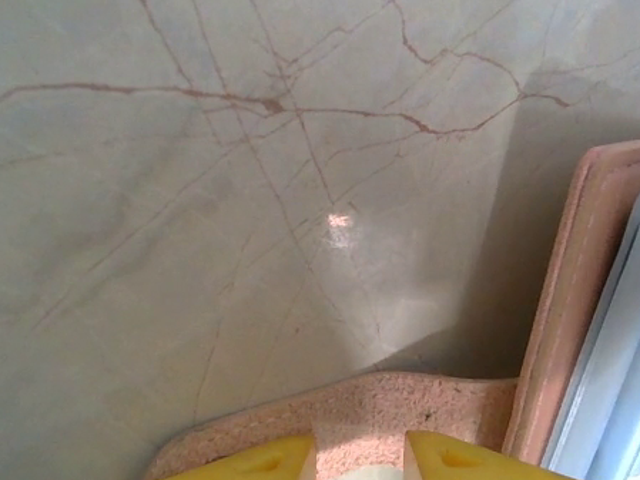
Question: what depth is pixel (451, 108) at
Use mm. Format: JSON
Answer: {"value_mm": 78}

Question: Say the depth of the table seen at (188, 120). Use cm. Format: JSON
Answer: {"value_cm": 6}

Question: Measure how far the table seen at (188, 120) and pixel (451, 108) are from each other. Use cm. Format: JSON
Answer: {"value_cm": 4}

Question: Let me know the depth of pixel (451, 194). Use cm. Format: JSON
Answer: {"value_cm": 8}

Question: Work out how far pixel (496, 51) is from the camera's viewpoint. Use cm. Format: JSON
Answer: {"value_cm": 8}

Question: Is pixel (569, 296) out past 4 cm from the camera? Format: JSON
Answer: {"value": true}

